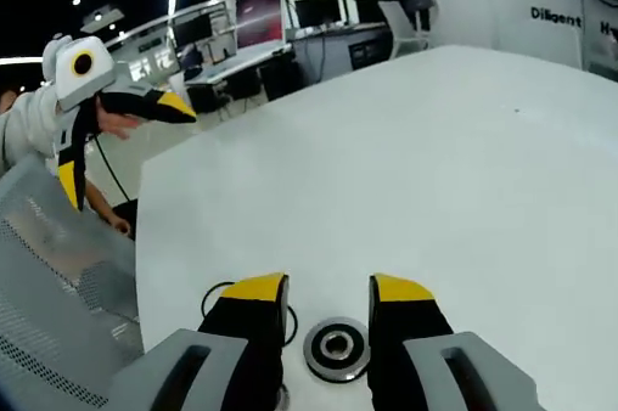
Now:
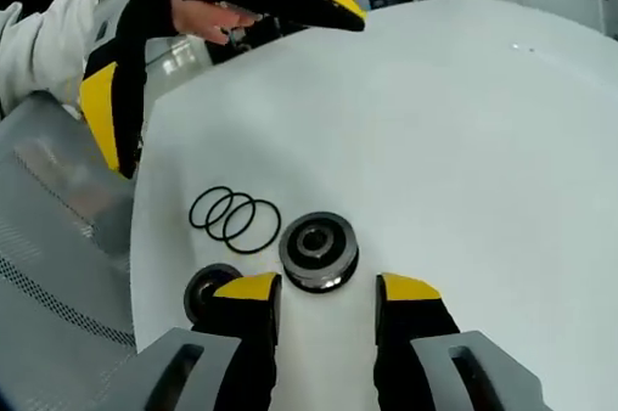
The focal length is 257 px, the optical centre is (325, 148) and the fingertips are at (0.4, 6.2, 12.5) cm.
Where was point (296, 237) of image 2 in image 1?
[319, 341]
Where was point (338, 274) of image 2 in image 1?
[358, 370]
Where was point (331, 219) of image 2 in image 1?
[350, 325]
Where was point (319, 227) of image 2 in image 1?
[340, 333]
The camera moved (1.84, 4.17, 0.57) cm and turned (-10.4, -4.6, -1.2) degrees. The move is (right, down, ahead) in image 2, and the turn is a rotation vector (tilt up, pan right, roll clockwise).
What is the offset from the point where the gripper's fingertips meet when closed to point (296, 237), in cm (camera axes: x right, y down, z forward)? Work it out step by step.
Same point in image 1: (319, 341)
Lens distortion: too large to triangulate
Depth ≈ 13.1 cm
Right of the camera ≈ -1.6 cm
Down from the camera ≈ 4.8 cm
Offset = (right, down, depth) − fingertips = (-1.6, 4.8, 13.1) − (0.4, 6.2, 12.5) = (-2.0, -1.4, 0.6) cm
If I closed now, would that point be between the fingertips? maybe
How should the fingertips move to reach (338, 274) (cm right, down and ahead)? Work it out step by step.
Same point in image 1: (358, 370)
Lens distortion: too large to triangulate
Depth ≈ 11.5 cm
Right of the camera ≈ 0.6 cm
Down from the camera ≈ 6.2 cm
Offset = (right, down, depth) − fingertips = (0.6, 6.2, 11.5) − (0.4, 6.2, 12.5) = (0.2, 0.0, -1.0) cm
If I closed now, would that point be between the fingertips? yes
